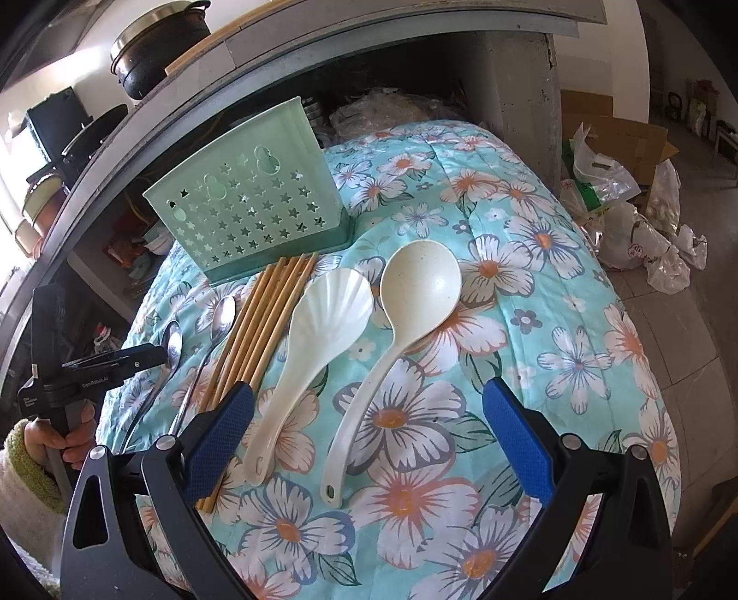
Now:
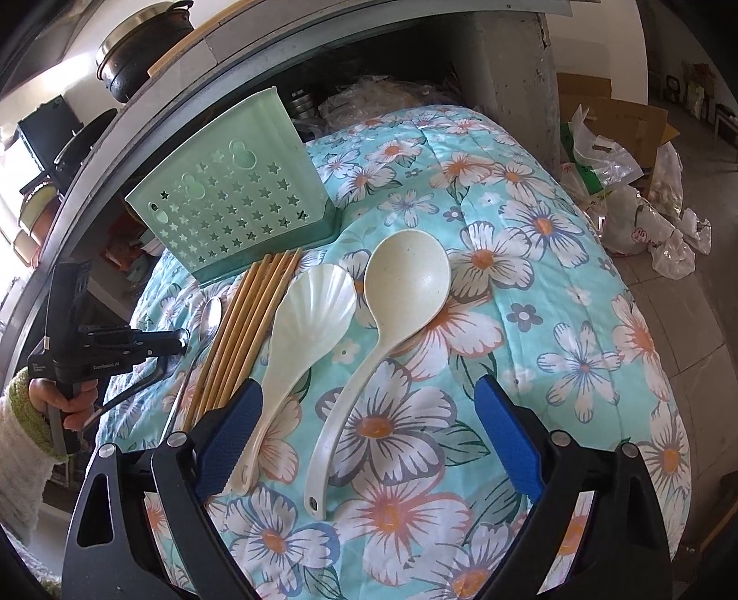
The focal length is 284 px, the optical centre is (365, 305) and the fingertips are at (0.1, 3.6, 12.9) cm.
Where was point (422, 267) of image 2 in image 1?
[434, 274]
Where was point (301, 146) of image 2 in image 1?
[321, 155]
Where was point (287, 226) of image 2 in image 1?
[304, 231]
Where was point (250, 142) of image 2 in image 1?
[276, 149]
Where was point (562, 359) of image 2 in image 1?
[559, 358]
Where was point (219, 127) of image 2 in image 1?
[245, 132]
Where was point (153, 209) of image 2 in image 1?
[171, 207]
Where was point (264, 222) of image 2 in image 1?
[282, 226]
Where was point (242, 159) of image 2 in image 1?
[266, 164]
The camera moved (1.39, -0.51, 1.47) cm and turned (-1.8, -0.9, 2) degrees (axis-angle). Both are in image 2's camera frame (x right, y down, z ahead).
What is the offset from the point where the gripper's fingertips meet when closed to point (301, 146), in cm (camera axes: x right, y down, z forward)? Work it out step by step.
Same point in image 1: (321, 155)
Lens distortion: too large to triangulate
Estimated depth ≈ 22.0 cm
Right of the camera ≈ -5.7 cm
Down from the camera ≈ -14.1 cm
Offset = (right, down, depth) - fingertips = (-5.7, -14.1, 22.0) - (0.1, 3.6, 12.9) = (-5.8, -17.7, 9.1) cm
If I closed now, would that point be between the fingertips? no
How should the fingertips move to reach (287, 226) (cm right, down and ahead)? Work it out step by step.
Same point in image 1: (304, 231)
Lens distortion: too large to triangulate
Estimated depth ≈ 24.1 cm
Right of the camera ≈ -7.0 cm
Down from the camera ≈ -7.0 cm
Offset = (right, down, depth) - fingertips = (-7.0, -7.0, 24.1) - (0.1, 3.6, 12.9) = (-7.1, -10.6, 11.2) cm
If I closed now, would that point be between the fingertips? no
